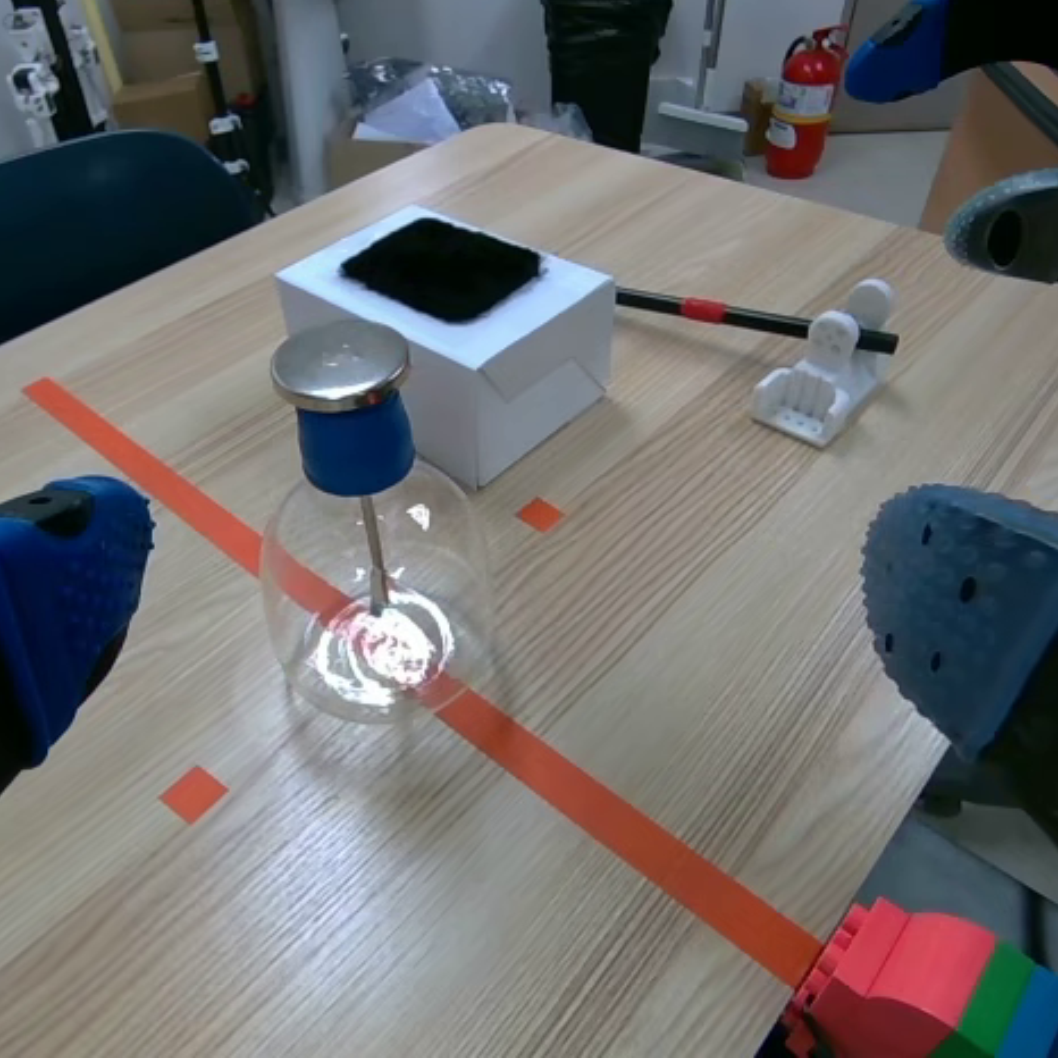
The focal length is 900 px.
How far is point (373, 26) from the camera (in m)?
2.42
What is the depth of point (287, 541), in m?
0.34
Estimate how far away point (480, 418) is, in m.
0.45
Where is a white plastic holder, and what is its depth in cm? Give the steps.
Pixel: (809, 400)
Edges: (781, 430), (893, 299)
Apparent size = √((893 − 781)² + (430 − 299)²) = 172 px
Physical size ≈ 9.7 cm
Depth = focal length × physical size ÷ apparent size = 900 × 9.7 ÷ 172 = 50.8 cm
